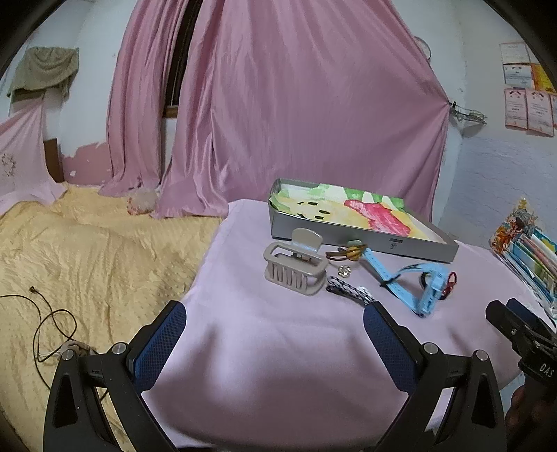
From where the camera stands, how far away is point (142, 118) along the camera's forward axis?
100.4cm

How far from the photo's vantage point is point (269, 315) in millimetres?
171

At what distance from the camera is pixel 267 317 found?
0.17m

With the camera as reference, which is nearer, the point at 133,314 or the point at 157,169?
the point at 133,314

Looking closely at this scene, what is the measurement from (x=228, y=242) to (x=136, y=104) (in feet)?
4.72

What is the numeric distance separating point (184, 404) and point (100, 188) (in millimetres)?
1802

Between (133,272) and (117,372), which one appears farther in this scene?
(133,272)

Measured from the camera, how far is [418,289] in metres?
0.23

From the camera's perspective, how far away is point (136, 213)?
0.97 metres

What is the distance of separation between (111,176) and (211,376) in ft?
6.06

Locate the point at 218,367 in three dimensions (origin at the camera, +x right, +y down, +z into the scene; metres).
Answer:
(-0.038, 0.083, 0.121)

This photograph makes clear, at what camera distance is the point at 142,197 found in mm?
1020

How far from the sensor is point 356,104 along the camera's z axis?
0.90m

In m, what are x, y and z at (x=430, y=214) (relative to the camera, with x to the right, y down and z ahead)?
(1.013, -0.182, 1.124)

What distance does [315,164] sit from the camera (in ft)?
3.41

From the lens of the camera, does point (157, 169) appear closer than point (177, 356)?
No

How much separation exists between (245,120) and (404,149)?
34.87 inches

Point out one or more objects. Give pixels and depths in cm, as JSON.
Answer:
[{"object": "black-and-white patterned hair clip", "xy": [350, 289], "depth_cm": 20.1}]
